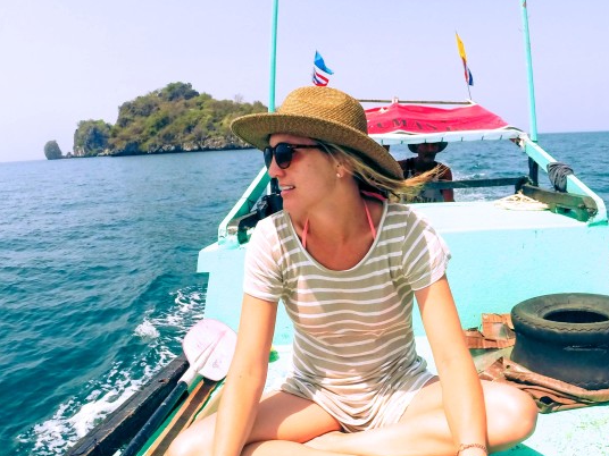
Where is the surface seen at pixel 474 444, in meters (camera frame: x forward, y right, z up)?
(2.05, 0.67, -0.83)

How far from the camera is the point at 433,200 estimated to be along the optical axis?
7686 millimetres

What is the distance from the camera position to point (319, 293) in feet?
7.67

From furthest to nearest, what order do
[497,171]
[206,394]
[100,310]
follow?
1. [497,171]
2. [100,310]
3. [206,394]

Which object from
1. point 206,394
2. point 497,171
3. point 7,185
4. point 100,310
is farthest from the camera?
point 7,185

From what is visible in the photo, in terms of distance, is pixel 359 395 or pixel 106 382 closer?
pixel 359 395

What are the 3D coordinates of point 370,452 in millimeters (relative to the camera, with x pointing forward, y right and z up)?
(2394, 312, -960)

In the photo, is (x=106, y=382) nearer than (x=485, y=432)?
No

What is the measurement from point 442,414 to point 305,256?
888 millimetres

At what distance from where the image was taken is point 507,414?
2265 millimetres

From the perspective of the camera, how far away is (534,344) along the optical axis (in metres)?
3.27

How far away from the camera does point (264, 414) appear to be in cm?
246

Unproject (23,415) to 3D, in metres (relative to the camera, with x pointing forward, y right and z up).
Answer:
(6.79, -3.00, -2.01)

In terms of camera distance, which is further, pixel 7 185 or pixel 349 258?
pixel 7 185

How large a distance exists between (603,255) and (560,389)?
1.82 m

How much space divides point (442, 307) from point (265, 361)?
2.52ft

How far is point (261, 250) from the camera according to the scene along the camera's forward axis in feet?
7.56

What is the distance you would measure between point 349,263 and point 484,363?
6.87ft

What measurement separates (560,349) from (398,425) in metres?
1.38

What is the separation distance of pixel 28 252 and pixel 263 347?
16796mm

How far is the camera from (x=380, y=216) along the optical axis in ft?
7.35

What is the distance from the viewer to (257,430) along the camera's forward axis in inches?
95.5

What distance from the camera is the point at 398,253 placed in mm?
2227
